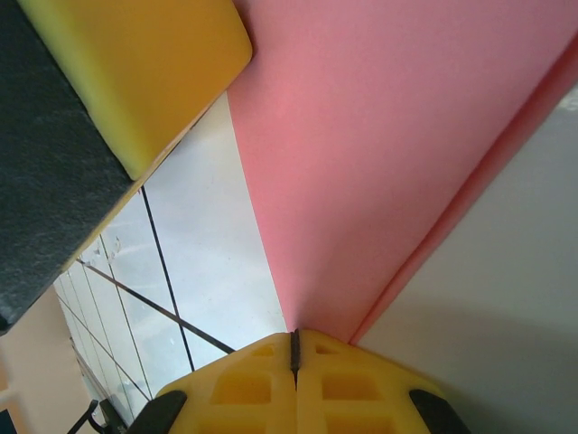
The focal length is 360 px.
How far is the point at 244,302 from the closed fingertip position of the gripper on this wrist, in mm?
28

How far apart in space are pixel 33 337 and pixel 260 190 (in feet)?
2.186

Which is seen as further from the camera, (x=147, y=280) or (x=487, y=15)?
(x=147, y=280)

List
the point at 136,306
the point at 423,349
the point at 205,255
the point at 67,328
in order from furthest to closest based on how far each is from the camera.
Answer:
1. the point at 67,328
2. the point at 136,306
3. the point at 205,255
4. the point at 423,349

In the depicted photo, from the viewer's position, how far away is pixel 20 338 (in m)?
0.564

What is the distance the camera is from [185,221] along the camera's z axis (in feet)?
0.422

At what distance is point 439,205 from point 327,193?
2.4cm

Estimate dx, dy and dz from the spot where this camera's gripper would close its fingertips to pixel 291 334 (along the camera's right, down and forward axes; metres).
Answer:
(-0.001, -0.007, -0.006)

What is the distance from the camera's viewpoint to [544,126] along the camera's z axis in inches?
1.72

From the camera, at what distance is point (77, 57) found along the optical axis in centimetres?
5.1

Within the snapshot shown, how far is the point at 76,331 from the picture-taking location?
51.2 cm

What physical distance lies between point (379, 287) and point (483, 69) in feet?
0.137

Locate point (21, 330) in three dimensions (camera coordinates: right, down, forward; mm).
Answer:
(-426, 174, 563)

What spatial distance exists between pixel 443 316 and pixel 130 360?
27.9 centimetres

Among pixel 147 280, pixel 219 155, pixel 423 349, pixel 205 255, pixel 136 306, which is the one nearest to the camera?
pixel 423 349

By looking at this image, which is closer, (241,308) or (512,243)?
(512,243)

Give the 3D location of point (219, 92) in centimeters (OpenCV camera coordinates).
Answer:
(-1.4, -2.5, 6.9)

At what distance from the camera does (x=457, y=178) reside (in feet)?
0.176

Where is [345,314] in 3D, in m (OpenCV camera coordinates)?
(0.013, 0.021, 0.080)

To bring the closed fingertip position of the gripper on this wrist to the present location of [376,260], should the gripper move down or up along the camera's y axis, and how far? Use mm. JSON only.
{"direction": "up", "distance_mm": 27}

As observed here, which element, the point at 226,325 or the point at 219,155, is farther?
the point at 226,325

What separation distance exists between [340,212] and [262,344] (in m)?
0.036

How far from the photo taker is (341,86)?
64 millimetres

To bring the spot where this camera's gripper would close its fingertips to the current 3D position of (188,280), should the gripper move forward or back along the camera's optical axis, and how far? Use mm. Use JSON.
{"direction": "forward", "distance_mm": 50}

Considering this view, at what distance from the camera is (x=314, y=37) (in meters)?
0.065

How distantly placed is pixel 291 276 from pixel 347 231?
0.024 meters

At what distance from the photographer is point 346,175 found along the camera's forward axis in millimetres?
69
